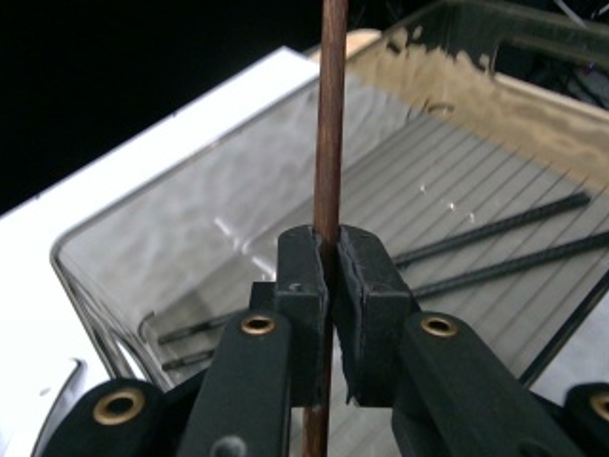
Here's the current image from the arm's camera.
The estimated depth of point x=191, y=67 from the camera is 0.623 meters.
Of the black chopsticks near x=499, y=227 and point x=474, y=158, the one sitting further away is point x=474, y=158.
Point x=564, y=383 lies at roughly 0.179 meters from the camera.
The 3D distance between point x=40, y=258 and the black chopsticks near x=499, y=227 comes to 0.285 meters.
Point x=286, y=160 is at a depth of 0.234 meters.
Of point x=307, y=379 and point x=40, y=258, the one in front from the camera's view is point x=307, y=379.
distance from point x=307, y=379 to point x=564, y=383 is roughly 0.156 meters
